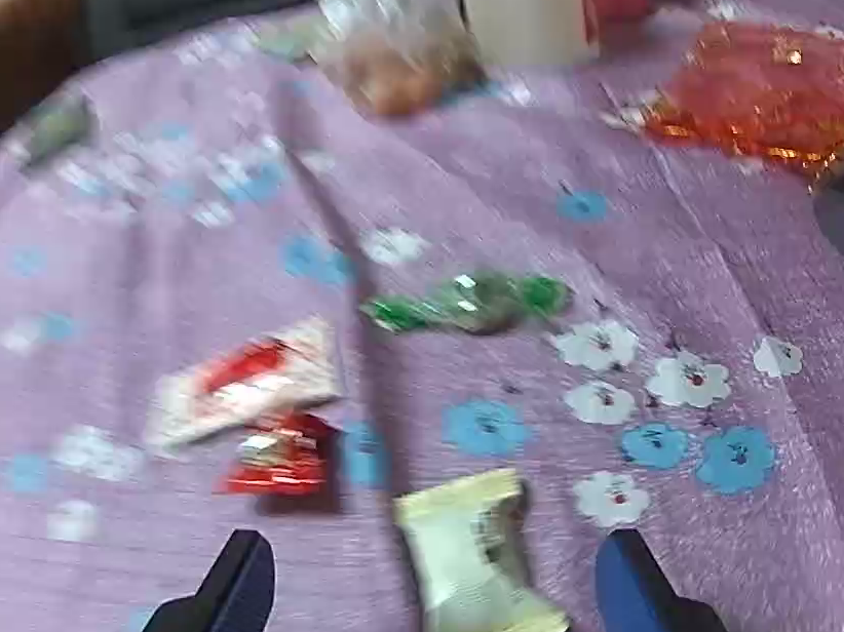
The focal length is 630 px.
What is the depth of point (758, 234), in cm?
23.4
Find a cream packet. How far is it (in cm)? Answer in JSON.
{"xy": [484, 575], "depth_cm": 15.8}
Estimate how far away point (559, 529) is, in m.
0.172
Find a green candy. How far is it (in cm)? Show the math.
Location: (473, 302)
Edge pixels: (367, 303), (569, 303)
Size in pixels = 569 - 367 = 202 px
Physical size ≈ 7.6 cm
Distance from the camera = focal length * physical size / size in pixels = 630 * 7.6 / 202 = 23.7 cm
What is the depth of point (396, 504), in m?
0.186
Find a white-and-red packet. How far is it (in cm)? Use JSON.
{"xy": [247, 384], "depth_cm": 22.3}
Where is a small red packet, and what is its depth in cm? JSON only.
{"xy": [283, 457], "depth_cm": 19.0}
